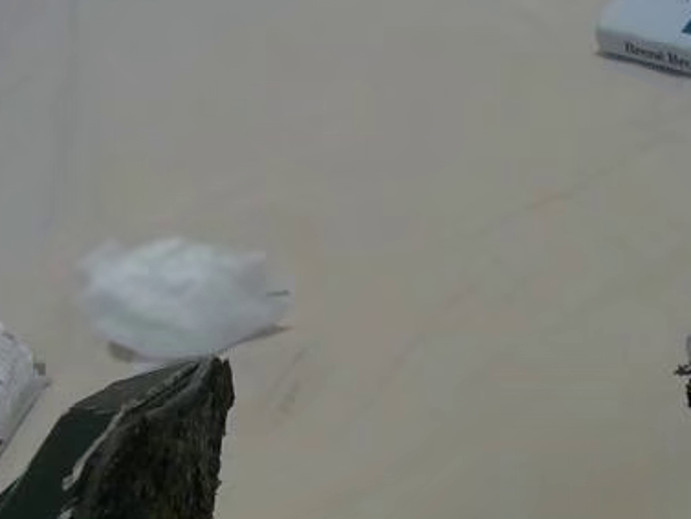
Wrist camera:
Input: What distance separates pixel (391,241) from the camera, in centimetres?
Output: 25.4 centimetres
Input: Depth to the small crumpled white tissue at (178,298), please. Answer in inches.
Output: 10.0 inches
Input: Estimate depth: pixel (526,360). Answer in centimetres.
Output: 20.2 centimetres
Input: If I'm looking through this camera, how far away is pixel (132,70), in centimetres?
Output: 44.8 centimetres
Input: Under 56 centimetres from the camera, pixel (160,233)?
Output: yes
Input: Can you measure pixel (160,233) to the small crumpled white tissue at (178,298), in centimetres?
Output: 6.2 centimetres
